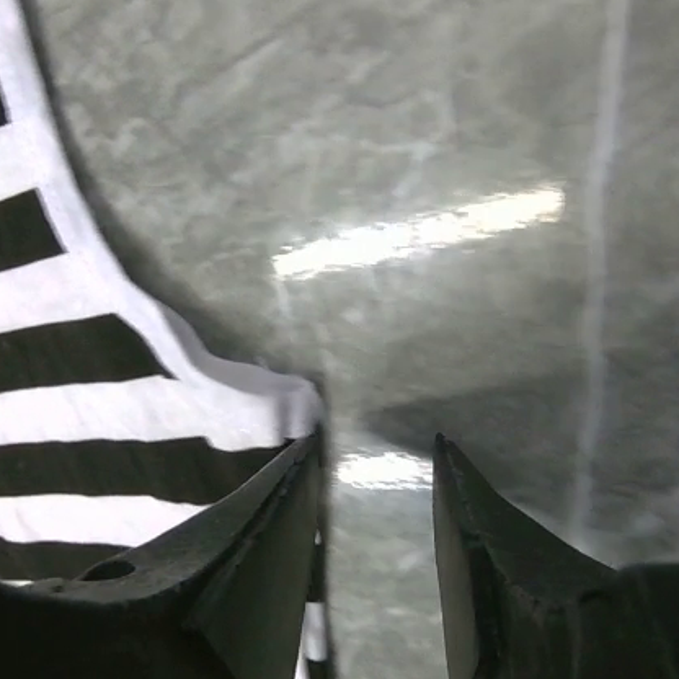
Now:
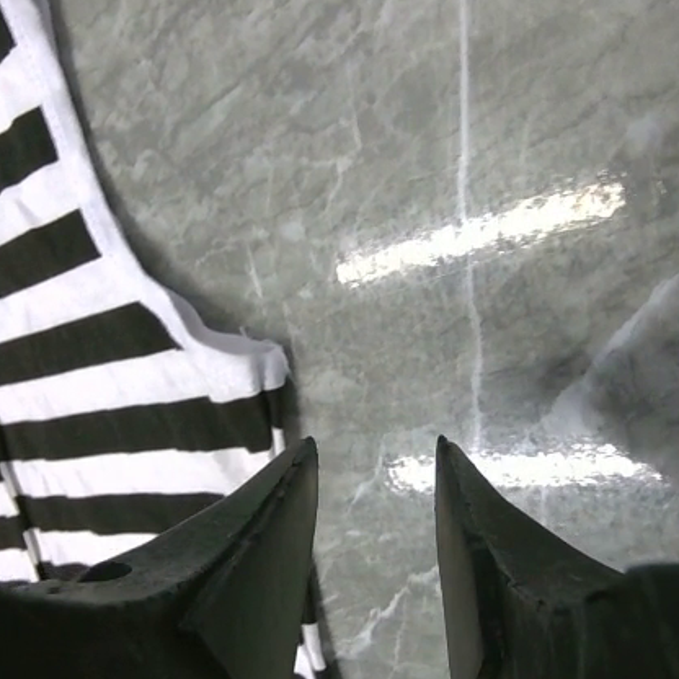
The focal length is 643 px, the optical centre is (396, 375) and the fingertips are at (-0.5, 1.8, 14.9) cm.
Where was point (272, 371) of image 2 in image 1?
[300, 415]
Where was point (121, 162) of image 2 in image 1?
[98, 132]
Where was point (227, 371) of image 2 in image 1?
[238, 412]
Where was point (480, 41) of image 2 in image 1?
out of view
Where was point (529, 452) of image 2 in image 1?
[653, 531]
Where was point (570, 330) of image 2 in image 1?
out of view
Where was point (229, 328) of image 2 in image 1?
[240, 355]
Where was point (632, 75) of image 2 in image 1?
out of view
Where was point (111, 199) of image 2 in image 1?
[82, 180]
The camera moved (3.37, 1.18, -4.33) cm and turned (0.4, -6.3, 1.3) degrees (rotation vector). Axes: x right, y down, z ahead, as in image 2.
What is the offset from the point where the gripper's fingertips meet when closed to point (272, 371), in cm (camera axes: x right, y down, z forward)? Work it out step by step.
In image 1: (300, 415)
Lens distortion: small
Without the rotation = (300, 415) rotated by (-0.4, 6.3, -1.3) degrees = (372, 420)
Disparity in x = 372 - 272 = 100 px
Pixels from centre = 372 - 396 = -24 px
Depth = (focal length × move right - pixels from centre × move ahead) / disparity = (643 × 3.37 - (-24) × (-4.33)) / 100 = (2166.91 - 103.92) / 100 = 2062.99 / 100 = 20.6 cm
Right of the camera = (x - centre x) × depth / focal length = (272 - 396) × 20.6 / 643 = -4.0 cm
Down from the camera = (y - centre y) × depth / focal length = (371 - 375) × 20.6 / 643 = -0.1 cm
Offset = (right, down, depth) - fingertips = (-4.0, -0.1, 20.6) - (-0.5, 1.8, 14.9) = (-3.5, -1.9, 5.7) cm
Would closing now pinch that exact spot? no
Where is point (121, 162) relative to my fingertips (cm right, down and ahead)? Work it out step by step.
In image 1: (98, 132)
Lens distortion: small
Without the rotation = (98, 132) rotated by (-0.4, 6.3, -1.3) degrees = (176, 153)
Disparity in x = 176 - 121 = 55 px
Pixels from centre = 176 - 396 = -220 px
Depth = (focal length × move right - pixels from centre × move ahead) / disparity = (643 × 3.37 - (-220) × (-4.33)) / 55 = (2166.91 - 952.6) / 55 = 1214.31 / 55 = 22.1 cm
Right of the camera = (x - centre x) × depth / focal length = (121 - 396) × 22.1 / 643 = -9.5 cm
Down from the camera = (y - centre y) × depth / focal length = (162 - 375) × 22.1 / 643 = -7.3 cm
Offset = (right, down, depth) - fingertips = (-9.5, -7.3, 22.1) - (-0.5, 1.8, 14.9) = (-9.0, -9.1, 7.2) cm
Would closing now pinch that exact spot? no
